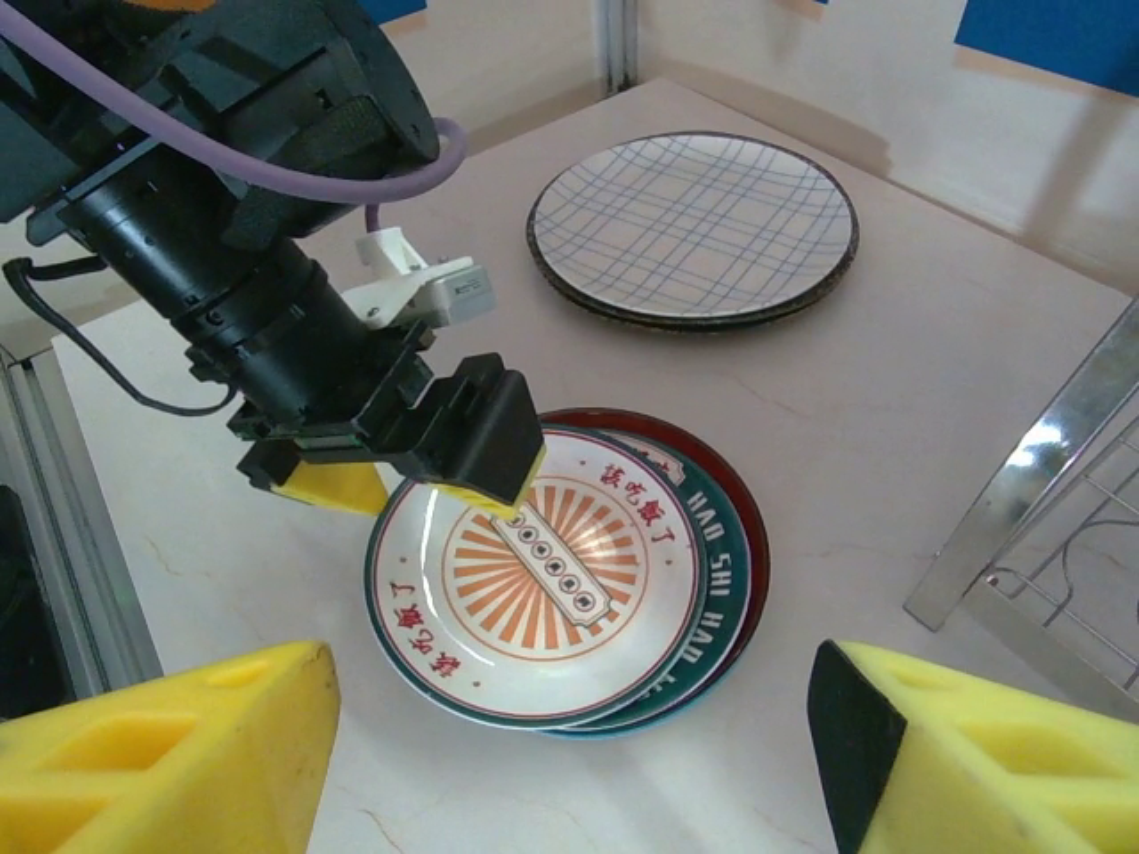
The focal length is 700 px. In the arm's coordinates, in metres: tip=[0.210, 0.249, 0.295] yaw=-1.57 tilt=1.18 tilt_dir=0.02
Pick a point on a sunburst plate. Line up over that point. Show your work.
Sunburst plate: at (534, 596)
Spot straight below the gripper: below the image
Gap right in the image ≈ -0.036 m
Gap up in the image ≈ 0.139 m
Image right, in the arm's axes = (cos(yaw), sin(yaw)) = (cos(-1.57), sin(-1.57)) = (0.001, -1.000)
Image up, in the arm's axes = (-sin(yaw), cos(yaw)) = (1.000, 0.001)
Move = gap right * image right + gap up * image up = -0.036 * (0.001, -1.000) + 0.139 * (1.000, 0.001) = (0.139, 0.036) m
Goal = tip + move = (0.210, 0.249) + (0.139, 0.036) = (0.349, 0.285) m
Length of the move = sqrt(0.139^2 + 0.036^2) = 0.144 m
Already lined up (within 0.02 m)? 0.144 >= 0.02, so no
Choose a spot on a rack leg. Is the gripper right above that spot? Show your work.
Rack leg: at (1050, 481)
Spot straight below the gripper: below the image
Gap right in the image ≈ 0.184 m
Gap up in the image ≈ 0.132 m
Image right, in the arm's axes = (cos(yaw), sin(yaw)) = (cos(-1.57), sin(-1.57)) = (0.001, -1.000)
Image up, in the arm's axes = (-sin(yaw), cos(yaw)) = (1.000, 0.001)
Move = gap right * image right + gap up * image up = 0.184 * (0.001, -1.000) + 0.132 * (1.000, 0.001) = (0.132, -0.184) m
Goal = tip + move = (0.210, 0.249) + (0.132, -0.184) = (0.342, 0.065) m
Length of the move = sqrt(0.132^2 + (-0.184)^2) = 0.226 m
Lined up (within 0.02 m)? 0.226 >= 0.02, so no
